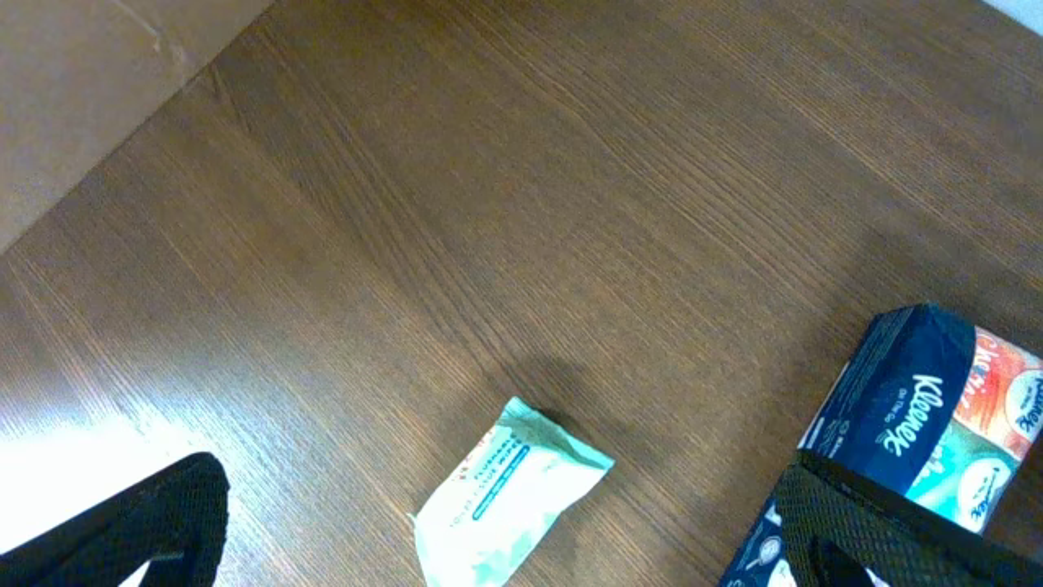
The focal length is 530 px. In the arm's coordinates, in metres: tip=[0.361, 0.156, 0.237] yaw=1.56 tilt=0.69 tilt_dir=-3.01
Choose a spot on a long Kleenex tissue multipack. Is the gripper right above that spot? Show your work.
Long Kleenex tissue multipack: at (929, 421)
Going straight down, the gripper lands at: (561, 438)
Offset right in the image: about 0.183 m
Offset up in the image: about 0.012 m
Image right, in the arm's axes = (cos(yaw), sin(yaw)) = (cos(1.56), sin(1.56)) = (0.011, 1.000)
Image up, in the arm's axes = (-sin(yaw), cos(yaw)) = (-1.000, 0.011)
Move = offset right * image right + offset up * image up = 0.183 * (0.011, 1.000) + 0.012 * (-1.000, 0.011) = (-0.010, 0.183) m
Target = tip + move = (0.361, 0.156) + (-0.010, 0.183) = (0.351, 0.339) m
Length of the move = sqrt((-0.010)^2 + 0.183^2) = 0.183 m
Lined up (within 0.02 m)? 0.183 >= 0.02, so no
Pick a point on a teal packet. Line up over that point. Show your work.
Teal packet: at (530, 470)
Going straight down, the gripper lands at: (561, 438)
Offset right in the image: about -0.016 m
Offset up in the image: about -0.016 m
Image right, in the arm's axes = (cos(yaw), sin(yaw)) = (cos(1.56), sin(1.56)) = (0.011, 1.000)
Image up, in the arm's axes = (-sin(yaw), cos(yaw)) = (-1.000, 0.011)
Move = offset right * image right + offset up * image up = -0.016 * (0.011, 1.000) + (-0.016) * (-1.000, 0.011) = (0.016, -0.016) m
Target = tip + move = (0.361, 0.156) + (0.016, -0.016) = (0.377, 0.140) m
Length of the move = sqrt(0.016^2 + (-0.016)^2) = 0.023 m
Lined up before moving (within 0.02 m)? 0.023 >= 0.02, so no
